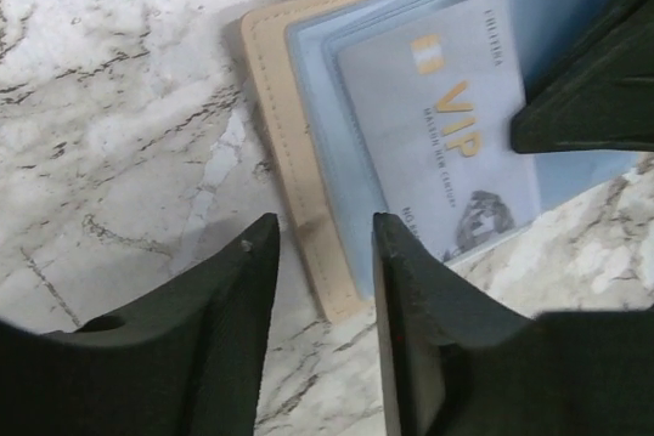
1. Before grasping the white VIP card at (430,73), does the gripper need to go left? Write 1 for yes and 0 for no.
0
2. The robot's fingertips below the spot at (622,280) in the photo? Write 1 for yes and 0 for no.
0
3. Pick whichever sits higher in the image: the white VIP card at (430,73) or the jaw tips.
The white VIP card at (430,73)
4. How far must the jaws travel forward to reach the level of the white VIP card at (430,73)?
About 0.042 m
